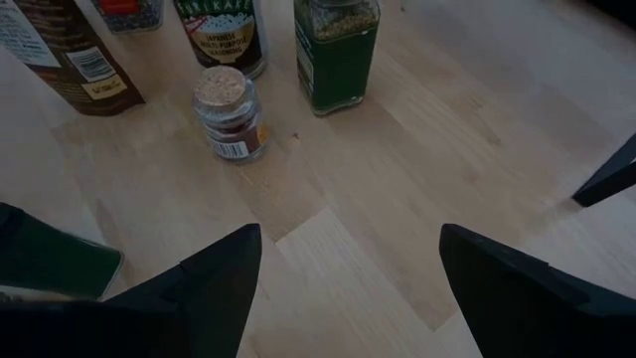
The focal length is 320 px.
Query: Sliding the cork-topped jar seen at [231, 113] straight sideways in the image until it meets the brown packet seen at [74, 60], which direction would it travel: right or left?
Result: left
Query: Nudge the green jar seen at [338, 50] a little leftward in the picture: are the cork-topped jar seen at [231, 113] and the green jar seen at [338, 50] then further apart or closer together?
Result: closer together
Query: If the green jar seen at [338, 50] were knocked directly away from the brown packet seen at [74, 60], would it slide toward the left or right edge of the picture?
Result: right
